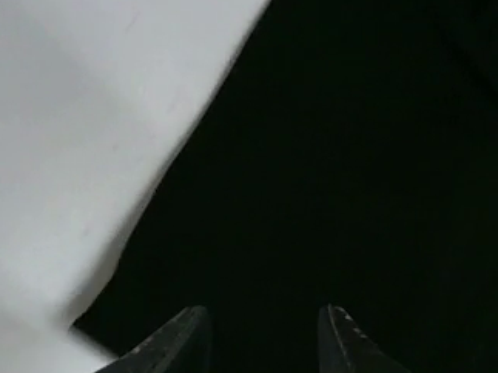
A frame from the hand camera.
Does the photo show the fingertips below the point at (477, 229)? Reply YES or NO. YES.
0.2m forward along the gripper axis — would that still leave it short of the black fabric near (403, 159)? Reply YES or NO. NO.
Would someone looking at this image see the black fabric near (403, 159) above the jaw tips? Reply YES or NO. YES.
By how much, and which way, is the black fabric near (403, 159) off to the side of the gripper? Roughly 72mm right for the black fabric near (403, 159).
